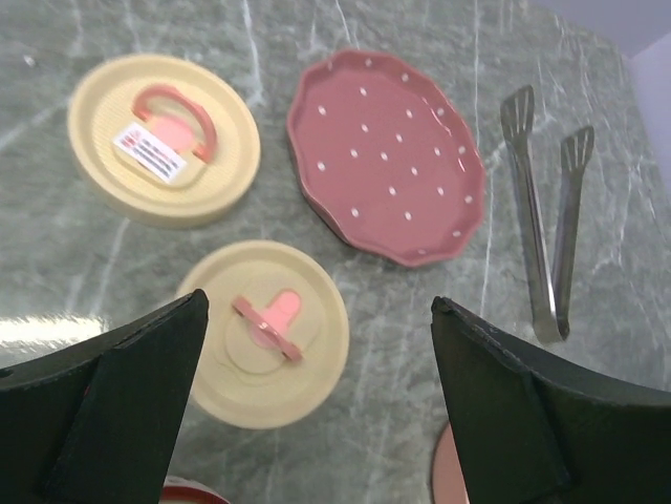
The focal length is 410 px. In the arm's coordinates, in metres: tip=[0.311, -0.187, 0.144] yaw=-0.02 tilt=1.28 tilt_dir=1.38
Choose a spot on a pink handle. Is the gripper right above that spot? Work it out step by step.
Pink handle: at (243, 307)
Going straight down, the gripper lands at: (233, 343)
Error right in the image ~ -0.001 m
Error up in the image ~ 0.018 m
Image right, in the arm's axes = (cos(yaw), sin(yaw)) = (cos(-0.02), sin(-0.02)) = (1.000, -0.020)
Image up, in the arm's axes = (-sin(yaw), cos(yaw)) = (0.020, 1.000)
Move = error right * image right + error up * image up = -0.001 * (1.000, -0.020) + 0.018 * (0.020, 1.000) = (-0.001, 0.018) m
Goal = tip + move = (0.311, -0.187) + (-0.001, 0.018) = (0.310, -0.169) m
Length of the move = sqrt((-0.001)**2 + 0.018**2) = 0.018 m
Lined up (within 0.02 m)? 0.018 < 0.02, so yes
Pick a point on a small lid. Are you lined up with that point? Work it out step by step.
Small lid: at (274, 356)
Going straight down, the gripper lands at: (233, 343)
Error right in the image ~ 0.025 m
Error up in the image ~ -0.006 m
Image right, in the arm's axes = (cos(yaw), sin(yaw)) = (cos(-0.02), sin(-0.02)) = (1.000, -0.020)
Image up, in the arm's axes = (-sin(yaw), cos(yaw)) = (0.020, 1.000)
Move = error right * image right + error up * image up = 0.025 * (1.000, -0.020) + (-0.006) * (0.020, 1.000) = (0.025, -0.007) m
Goal = tip + move = (0.311, -0.187) + (0.025, -0.007) = (0.336, -0.194) m
Length of the move = sqrt(0.025**2 + (-0.007)**2) = 0.026 m
Lined up (within 0.02 m)? 0.026 >= 0.02, so no
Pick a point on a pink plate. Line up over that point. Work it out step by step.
Pink plate: at (390, 168)
Going straight down, the gripper lands at: (233, 343)
Error right in the image ~ 0.121 m
Error up in the image ~ 0.156 m
Image right, in the arm's axes = (cos(yaw), sin(yaw)) = (cos(-0.02), sin(-0.02)) = (1.000, -0.020)
Image up, in the arm's axes = (-sin(yaw), cos(yaw)) = (0.020, 1.000)
Move = error right * image right + error up * image up = 0.121 * (1.000, -0.020) + 0.156 * (0.020, 1.000) = (0.124, 0.154) m
Goal = tip + move = (0.311, -0.187) + (0.124, 0.154) = (0.435, -0.033) m
Length of the move = sqrt(0.124**2 + 0.154**2) = 0.198 m
Already lined up (within 0.02 m)? 0.198 >= 0.02, so no
